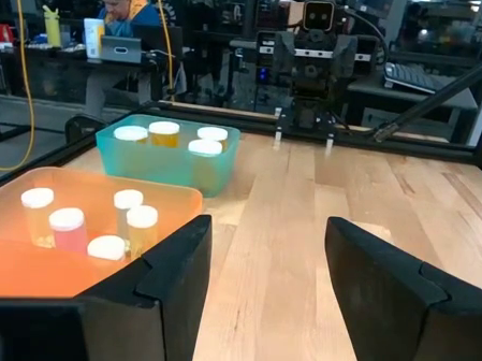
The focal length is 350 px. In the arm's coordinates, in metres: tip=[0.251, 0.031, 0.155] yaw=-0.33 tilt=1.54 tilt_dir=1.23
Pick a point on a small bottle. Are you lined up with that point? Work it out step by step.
Small bottle: pixel (68, 221)
Going straight down, the gripper lands: below the image
Gap right in the image ≈ -0.144 m
Gap up in the image ≈ 0.161 m
Image right, in the arm's axes = (cos(yaw), sin(yaw)) = (cos(-0.33), sin(-0.33)) = (0.946, -0.324)
Image up, in the arm's axes = (-sin(yaw), cos(yaw)) = (0.324, 0.946)
Move = gap right × image right + gap up × image up = -0.144 × (0.946, -0.324) + 0.161 × (0.324, 0.946) = (-0.084, 0.199) m
Goal = tip + move = (0.251, 0.031) + (-0.084, 0.199) = (0.167, 0.230) m
Length of the move = √((-0.084)² + 0.199²) = 0.216 m
Lined up (within 0.02 m)? 0.216 ≥ 0.02, so no
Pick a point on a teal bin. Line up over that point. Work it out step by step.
Teal bin: pixel (142, 160)
Going straight down, the gripper lands: below the image
Gap right in the image ≈ -0.130 m
Gap up in the image ≈ 0.349 m
Image right, in the arm's axes = (cos(yaw), sin(yaw)) = (cos(-0.33), sin(-0.33)) = (0.946, -0.324)
Image up, in the arm's axes = (-sin(yaw), cos(yaw)) = (0.324, 0.946)
Move = gap right × image right + gap up × image up = -0.130 × (0.946, -0.324) + 0.349 × (0.324, 0.946) = (-0.010, 0.372) m
Goal = tip + move = (0.251, 0.031) + (-0.010, 0.372) = (0.241, 0.403) m
Length of the move = √((-0.010)² + 0.372²) = 0.372 m
Lined up before the move (within 0.02 m)? 0.372 ≥ 0.02, so no
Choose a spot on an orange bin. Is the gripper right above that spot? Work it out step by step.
Orange bin: pixel (13, 268)
Going straight down, the gripper lands: below the image
Gap right in the image ≈ -0.171 m
Gap up in the image ≈ 0.123 m
Image right, in the arm's axes = (cos(yaw), sin(yaw)) = (cos(-0.33), sin(-0.33)) = (0.946, -0.324)
Image up, in the arm's axes = (-sin(yaw), cos(yaw)) = (0.324, 0.946)
Move = gap right × image right + gap up × image up = -0.171 × (0.946, -0.324) + 0.123 × (0.324, 0.946) = (-0.122, 0.172) m
Goal = tip + move = (0.251, 0.031) + (-0.122, 0.172) = (0.129, 0.203) m
Length of the move = √((-0.122)² + 0.172²) = 0.211 m
Lined up (within 0.02 m)? 0.211 ≥ 0.02, so no
